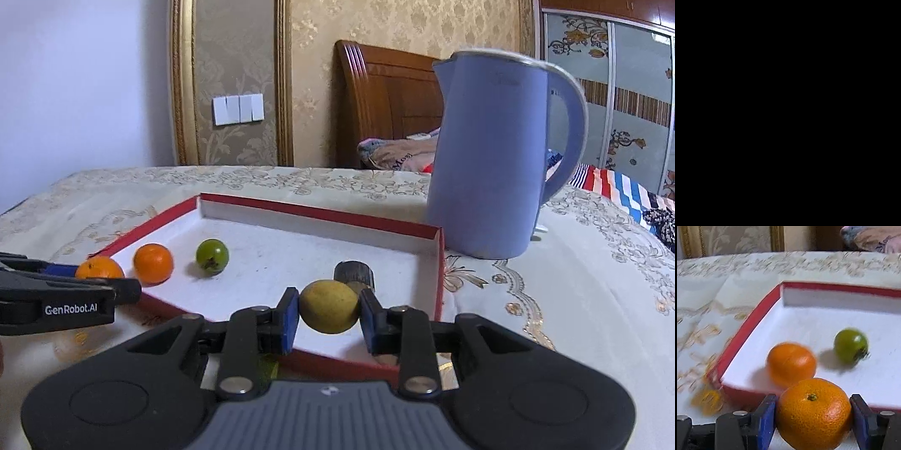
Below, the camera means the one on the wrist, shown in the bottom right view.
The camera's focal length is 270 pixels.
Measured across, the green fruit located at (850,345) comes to 3.6 cm.
